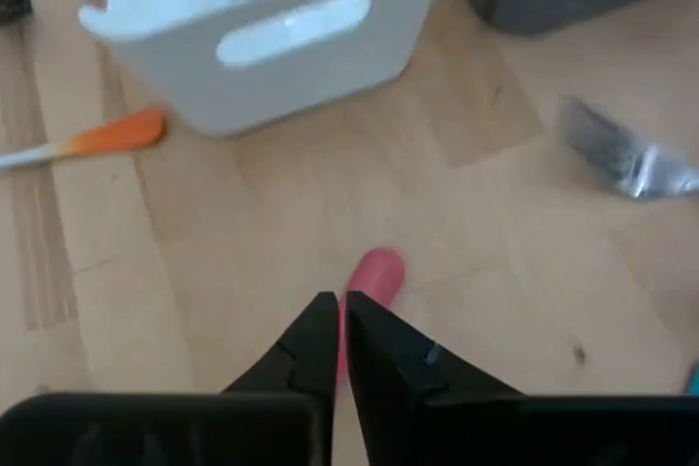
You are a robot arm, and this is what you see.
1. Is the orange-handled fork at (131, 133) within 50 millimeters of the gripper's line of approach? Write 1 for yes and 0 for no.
0
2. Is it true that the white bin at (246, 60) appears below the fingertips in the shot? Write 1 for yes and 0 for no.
0.
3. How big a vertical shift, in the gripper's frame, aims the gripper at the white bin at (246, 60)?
62 millimeters up.
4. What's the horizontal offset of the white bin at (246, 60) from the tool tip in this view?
31 millimeters left.
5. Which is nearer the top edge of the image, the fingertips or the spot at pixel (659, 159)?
The spot at pixel (659, 159).
